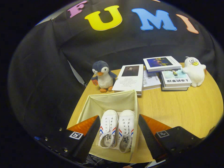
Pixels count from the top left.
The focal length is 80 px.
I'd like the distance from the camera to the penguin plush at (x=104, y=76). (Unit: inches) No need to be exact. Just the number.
19
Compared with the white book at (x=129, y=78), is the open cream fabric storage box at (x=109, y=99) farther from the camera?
no
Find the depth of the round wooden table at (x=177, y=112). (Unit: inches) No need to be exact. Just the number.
10
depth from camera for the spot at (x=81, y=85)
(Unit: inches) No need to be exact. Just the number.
45
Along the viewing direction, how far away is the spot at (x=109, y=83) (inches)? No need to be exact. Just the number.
21
